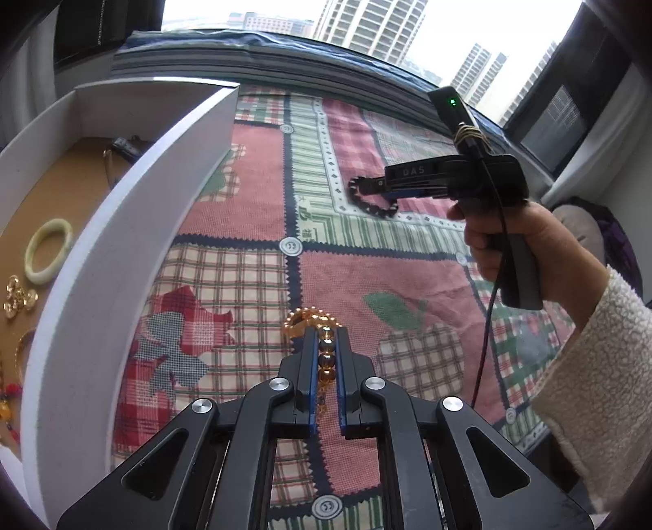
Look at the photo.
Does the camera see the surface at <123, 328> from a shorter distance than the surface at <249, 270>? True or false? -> True
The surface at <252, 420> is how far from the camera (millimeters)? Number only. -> 59
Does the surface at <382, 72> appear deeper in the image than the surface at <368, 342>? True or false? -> True
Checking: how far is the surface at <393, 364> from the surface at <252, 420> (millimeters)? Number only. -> 183
